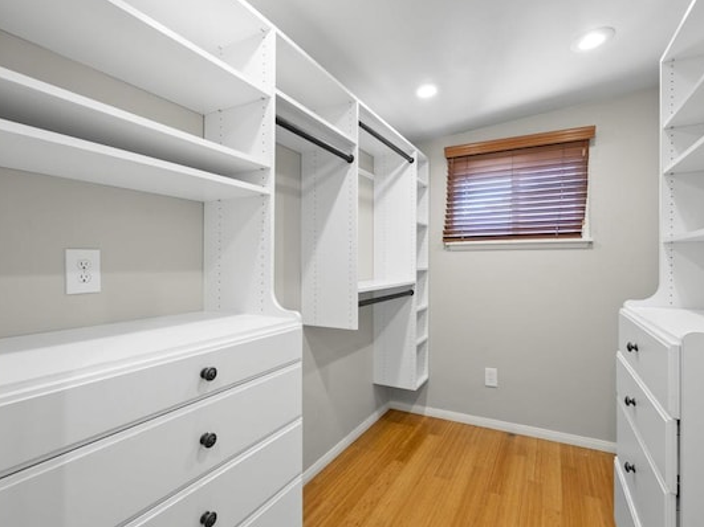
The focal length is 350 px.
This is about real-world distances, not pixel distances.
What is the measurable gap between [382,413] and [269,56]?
8.56 feet

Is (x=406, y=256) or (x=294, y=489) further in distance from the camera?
(x=406, y=256)

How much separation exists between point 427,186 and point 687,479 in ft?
7.50

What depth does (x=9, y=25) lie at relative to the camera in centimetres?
91

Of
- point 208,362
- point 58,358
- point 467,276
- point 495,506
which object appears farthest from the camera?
point 467,276

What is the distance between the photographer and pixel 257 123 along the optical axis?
127 centimetres

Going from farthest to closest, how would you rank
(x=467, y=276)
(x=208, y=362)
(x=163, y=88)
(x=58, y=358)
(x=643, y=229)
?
(x=467, y=276)
(x=643, y=229)
(x=163, y=88)
(x=208, y=362)
(x=58, y=358)

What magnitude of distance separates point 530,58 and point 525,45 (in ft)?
0.48

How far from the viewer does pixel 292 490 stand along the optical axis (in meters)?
1.22

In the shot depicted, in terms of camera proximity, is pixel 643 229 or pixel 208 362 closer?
pixel 208 362

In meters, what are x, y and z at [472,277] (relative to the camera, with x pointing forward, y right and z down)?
(2.66, 0.93, 0.10)

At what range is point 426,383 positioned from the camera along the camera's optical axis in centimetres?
287

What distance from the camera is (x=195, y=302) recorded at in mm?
1381

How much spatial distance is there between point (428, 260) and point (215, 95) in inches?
79.4

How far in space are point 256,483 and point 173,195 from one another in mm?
994

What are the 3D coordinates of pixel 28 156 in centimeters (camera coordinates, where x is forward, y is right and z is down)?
(85, -75, -25)

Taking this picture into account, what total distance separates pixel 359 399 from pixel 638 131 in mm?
2545

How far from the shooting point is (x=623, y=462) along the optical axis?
1.44 metres

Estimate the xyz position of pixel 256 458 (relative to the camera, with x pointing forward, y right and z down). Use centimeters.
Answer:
(108, -28, 58)

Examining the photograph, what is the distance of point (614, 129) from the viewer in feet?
7.14

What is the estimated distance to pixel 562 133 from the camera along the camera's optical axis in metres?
2.29

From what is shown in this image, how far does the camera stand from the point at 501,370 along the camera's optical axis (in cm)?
257

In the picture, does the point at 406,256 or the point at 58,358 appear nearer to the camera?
the point at 58,358
